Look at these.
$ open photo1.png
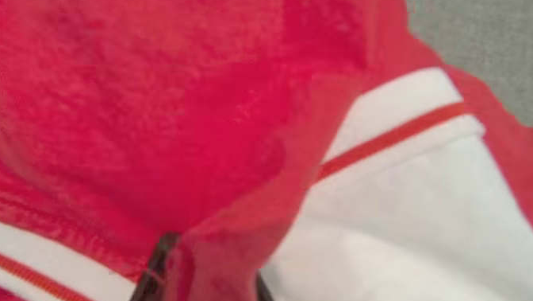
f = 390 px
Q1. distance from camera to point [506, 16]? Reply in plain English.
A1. It's about 0.172 meters away.

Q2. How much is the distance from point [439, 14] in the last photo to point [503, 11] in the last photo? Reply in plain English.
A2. My estimate is 0.027 meters.

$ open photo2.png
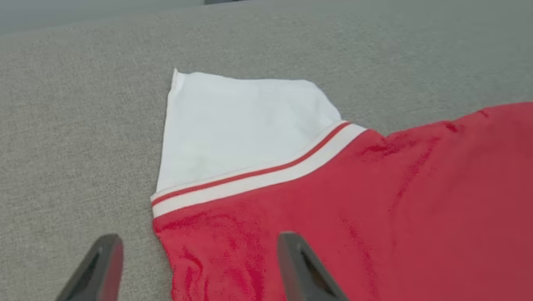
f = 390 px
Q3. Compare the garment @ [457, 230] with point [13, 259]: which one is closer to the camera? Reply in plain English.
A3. That would be point [13, 259].

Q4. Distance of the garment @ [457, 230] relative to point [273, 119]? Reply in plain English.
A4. Roughly 0.141 meters.

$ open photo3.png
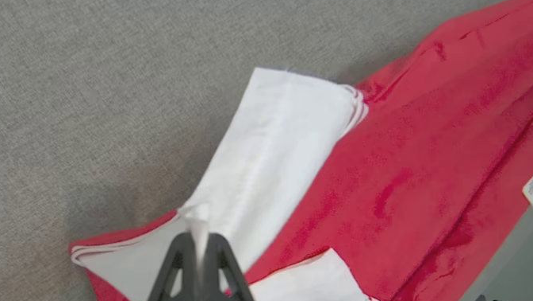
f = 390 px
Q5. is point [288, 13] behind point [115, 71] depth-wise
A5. Yes

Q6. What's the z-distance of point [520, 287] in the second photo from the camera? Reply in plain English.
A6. Approximately 0.249 meters.

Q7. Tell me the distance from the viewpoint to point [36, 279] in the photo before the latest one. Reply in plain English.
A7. The depth is 0.192 meters.

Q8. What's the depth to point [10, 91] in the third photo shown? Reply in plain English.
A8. Looks like 0.197 meters.

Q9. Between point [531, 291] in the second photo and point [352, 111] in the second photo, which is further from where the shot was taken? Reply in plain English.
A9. Farther: point [352, 111] in the second photo

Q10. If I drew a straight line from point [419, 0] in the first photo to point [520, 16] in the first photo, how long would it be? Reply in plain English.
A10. It comes to 0.040 meters.

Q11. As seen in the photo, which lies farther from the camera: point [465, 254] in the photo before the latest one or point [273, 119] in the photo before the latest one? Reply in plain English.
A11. Point [273, 119] in the photo before the latest one, it's more distant.

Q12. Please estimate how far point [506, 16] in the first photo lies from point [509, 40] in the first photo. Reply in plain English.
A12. Best guess: 0.012 meters.

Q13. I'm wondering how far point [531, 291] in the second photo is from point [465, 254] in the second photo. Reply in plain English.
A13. About 0.043 meters, straight-line.

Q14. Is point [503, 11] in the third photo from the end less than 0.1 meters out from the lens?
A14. No

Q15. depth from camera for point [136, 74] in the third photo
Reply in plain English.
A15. The depth is 0.227 meters.

